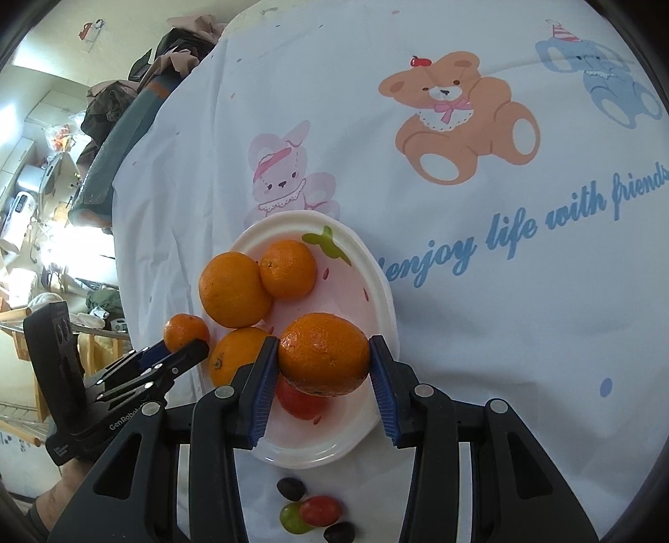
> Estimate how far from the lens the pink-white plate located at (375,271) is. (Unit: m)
0.142 m, roughly.
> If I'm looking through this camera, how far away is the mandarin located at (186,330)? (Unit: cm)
About 19.4 cm.
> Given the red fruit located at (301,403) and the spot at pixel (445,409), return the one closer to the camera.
I'd say the spot at pixel (445,409).
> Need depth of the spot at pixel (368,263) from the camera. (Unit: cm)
The camera is 14.7 cm from the spot at pixel (368,263).
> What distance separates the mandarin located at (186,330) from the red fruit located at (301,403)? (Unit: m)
I get 0.115 m.
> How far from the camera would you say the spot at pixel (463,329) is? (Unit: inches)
It's roughly 4.8 in from the lens.
